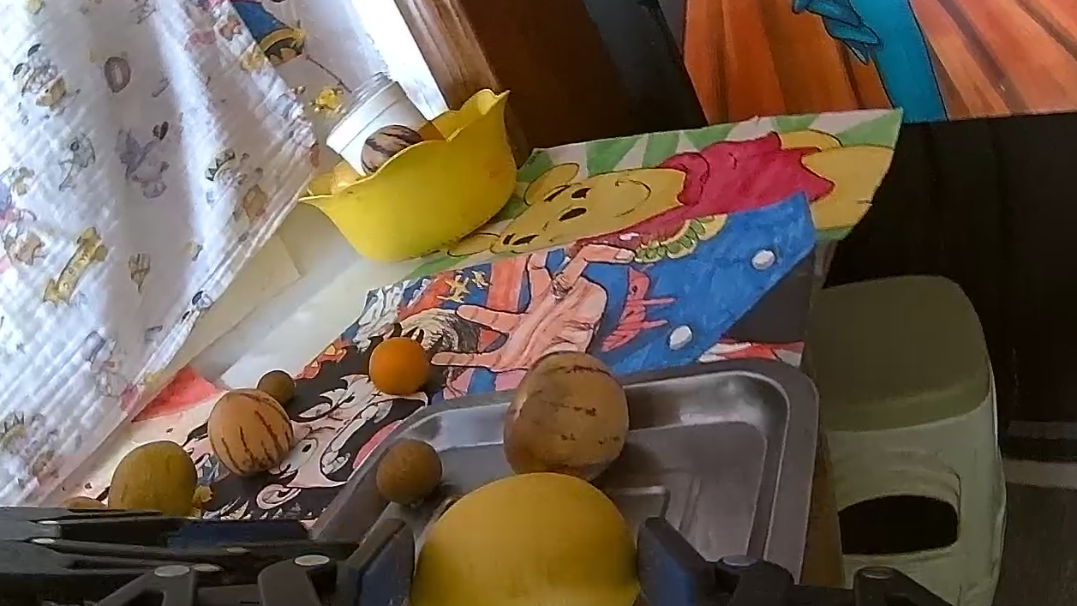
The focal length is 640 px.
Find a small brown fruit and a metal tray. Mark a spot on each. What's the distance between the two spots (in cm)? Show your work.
Small brown fruit: pixel (409, 468), depth ≈ 26.6 cm
Metal tray: pixel (719, 453), depth ≈ 21.4 cm
Offset across the image ≈ 11.6 cm
Depth offset = 26.6 - 21.4 = 5.2 cm
Distance = √(offset across the image² + depth offset²) = √(11.6² + 5.2²) = 12.7 cm
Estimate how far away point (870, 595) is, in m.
0.077
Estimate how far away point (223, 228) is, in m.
0.528
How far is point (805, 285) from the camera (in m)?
0.242
